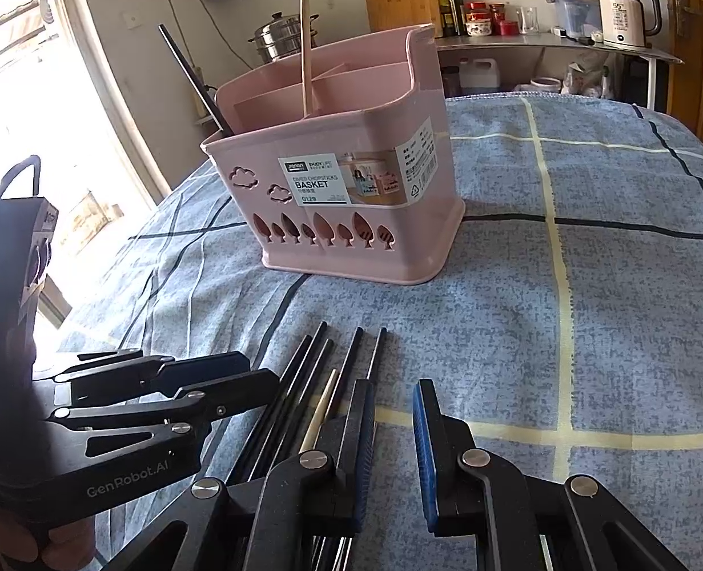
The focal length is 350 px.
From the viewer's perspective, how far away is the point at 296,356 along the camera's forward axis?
194mm

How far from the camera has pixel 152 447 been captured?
90mm

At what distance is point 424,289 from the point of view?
0.202m

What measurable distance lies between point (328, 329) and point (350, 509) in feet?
0.465

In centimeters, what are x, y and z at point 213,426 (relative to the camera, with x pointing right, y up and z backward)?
(-8.1, -7.9, -17.9)

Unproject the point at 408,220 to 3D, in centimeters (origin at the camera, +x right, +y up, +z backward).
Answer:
(3.0, 3.5, -18.7)

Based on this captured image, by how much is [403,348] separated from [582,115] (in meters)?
0.382

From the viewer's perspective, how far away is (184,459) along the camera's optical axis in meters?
0.099

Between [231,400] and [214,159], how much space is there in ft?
0.504

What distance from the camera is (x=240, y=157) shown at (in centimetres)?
20.1

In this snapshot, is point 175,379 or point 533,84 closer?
point 175,379

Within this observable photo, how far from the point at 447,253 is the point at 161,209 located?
0.447 m

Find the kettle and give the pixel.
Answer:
(623, 15)

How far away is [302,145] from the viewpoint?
0.173 meters

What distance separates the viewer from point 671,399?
10.2 centimetres

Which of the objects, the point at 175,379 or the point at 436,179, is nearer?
the point at 175,379

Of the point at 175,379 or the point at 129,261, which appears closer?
the point at 175,379

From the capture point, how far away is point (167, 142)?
1.218 meters
